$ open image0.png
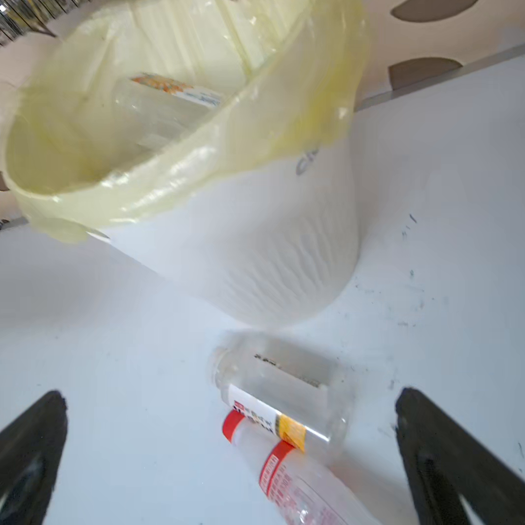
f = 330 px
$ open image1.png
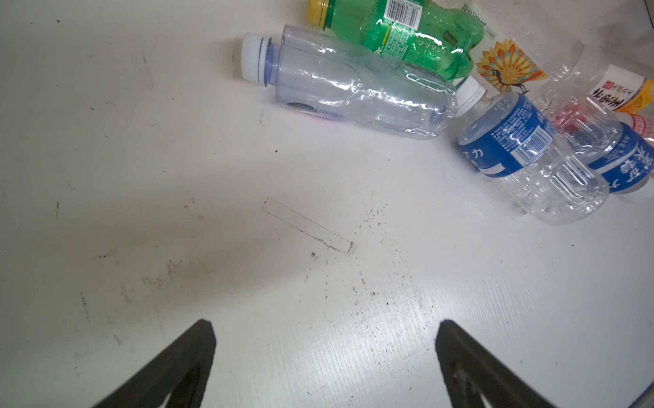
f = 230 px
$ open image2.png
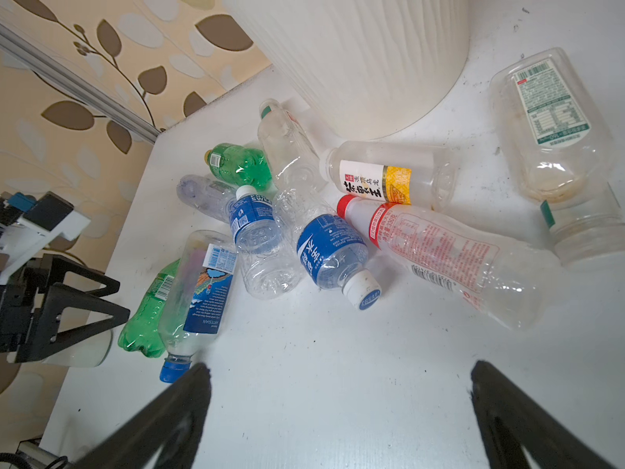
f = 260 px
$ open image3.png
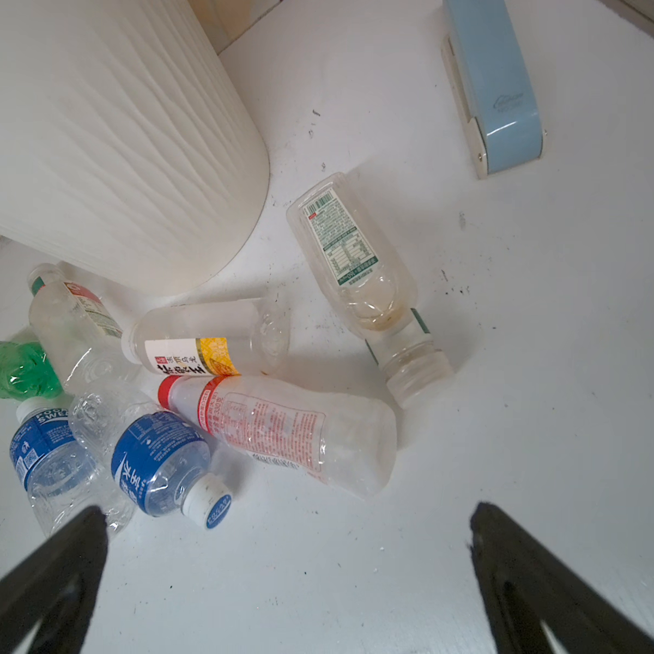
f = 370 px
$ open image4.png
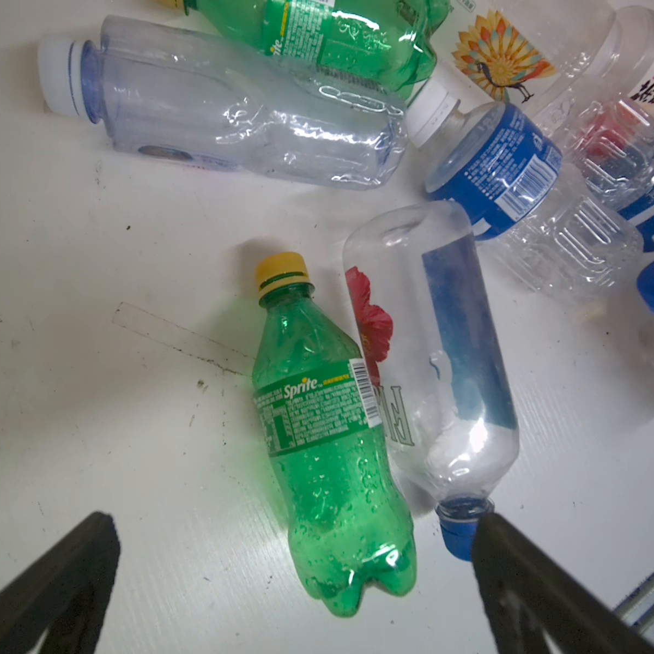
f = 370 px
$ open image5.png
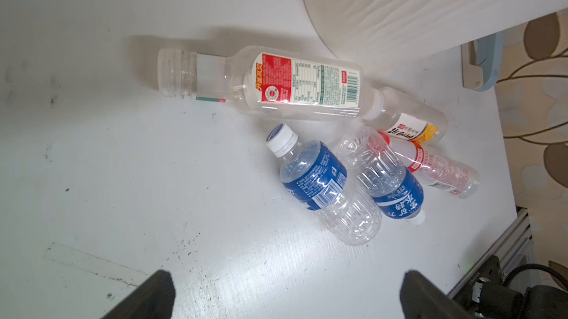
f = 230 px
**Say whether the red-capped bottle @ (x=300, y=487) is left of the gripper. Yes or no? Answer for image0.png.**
No.

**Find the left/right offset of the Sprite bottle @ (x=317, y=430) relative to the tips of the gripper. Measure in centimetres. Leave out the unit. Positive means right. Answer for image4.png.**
1.1

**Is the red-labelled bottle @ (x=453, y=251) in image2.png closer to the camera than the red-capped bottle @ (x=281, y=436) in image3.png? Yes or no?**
Yes.

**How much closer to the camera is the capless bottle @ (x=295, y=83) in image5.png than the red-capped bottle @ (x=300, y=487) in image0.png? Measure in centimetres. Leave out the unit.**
4.8

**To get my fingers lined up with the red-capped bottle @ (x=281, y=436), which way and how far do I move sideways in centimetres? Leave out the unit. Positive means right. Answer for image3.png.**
-0.4

